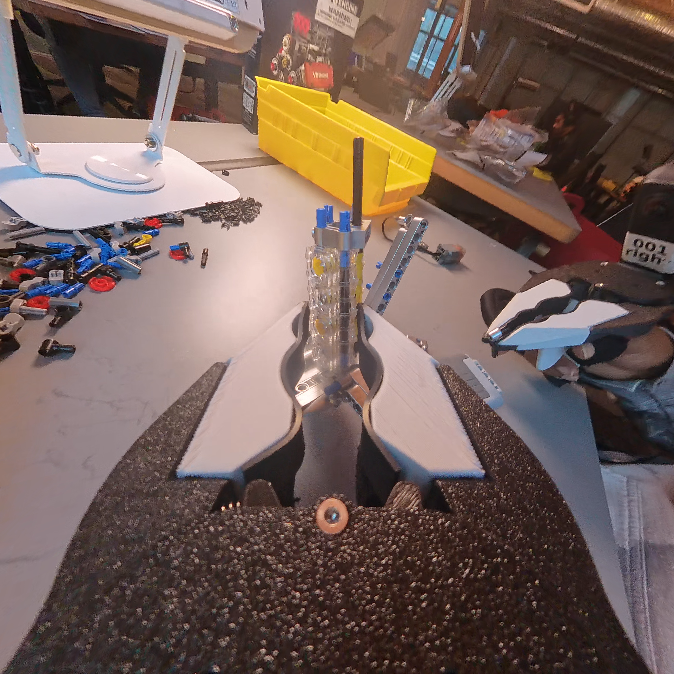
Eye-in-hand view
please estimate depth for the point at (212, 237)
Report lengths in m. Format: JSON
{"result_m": 0.310}

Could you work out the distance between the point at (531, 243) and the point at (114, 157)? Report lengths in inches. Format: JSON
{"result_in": 31.4}

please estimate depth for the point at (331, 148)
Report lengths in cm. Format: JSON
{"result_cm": 45.7}

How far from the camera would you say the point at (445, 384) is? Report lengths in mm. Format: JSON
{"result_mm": 88}

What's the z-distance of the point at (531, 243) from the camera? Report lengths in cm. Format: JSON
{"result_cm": 66.8}

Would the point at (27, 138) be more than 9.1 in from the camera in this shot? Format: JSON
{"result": true}

